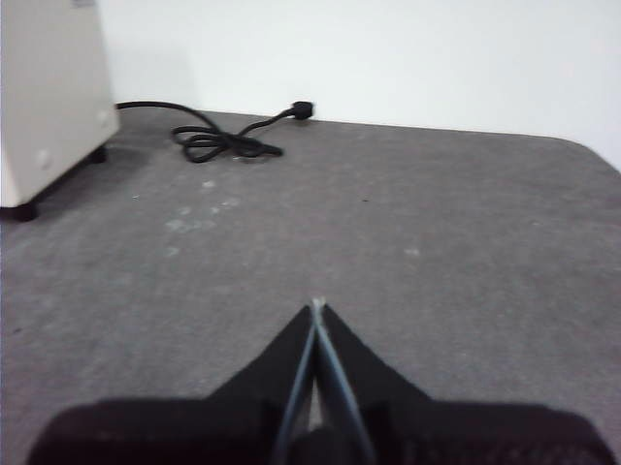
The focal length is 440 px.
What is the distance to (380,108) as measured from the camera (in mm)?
735

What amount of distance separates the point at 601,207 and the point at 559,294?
0.726 feet

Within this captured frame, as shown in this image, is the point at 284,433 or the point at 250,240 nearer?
the point at 284,433

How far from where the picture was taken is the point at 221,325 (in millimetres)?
322

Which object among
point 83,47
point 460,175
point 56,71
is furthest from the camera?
point 460,175

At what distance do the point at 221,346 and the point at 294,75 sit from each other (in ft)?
1.73

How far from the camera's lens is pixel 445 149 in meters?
0.67

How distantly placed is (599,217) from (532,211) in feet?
0.26

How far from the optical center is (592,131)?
28.80 inches

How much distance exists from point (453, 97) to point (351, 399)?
0.72 meters

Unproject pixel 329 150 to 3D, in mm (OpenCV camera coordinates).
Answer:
(16, -117, 633)

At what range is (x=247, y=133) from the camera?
670 mm

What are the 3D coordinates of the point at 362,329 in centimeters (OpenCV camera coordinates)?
(3.3, 7.4, 32.8)

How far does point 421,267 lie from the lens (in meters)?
0.40

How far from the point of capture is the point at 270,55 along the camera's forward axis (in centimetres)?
69.7

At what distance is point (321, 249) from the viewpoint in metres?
0.41

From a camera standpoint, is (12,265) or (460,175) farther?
(460,175)
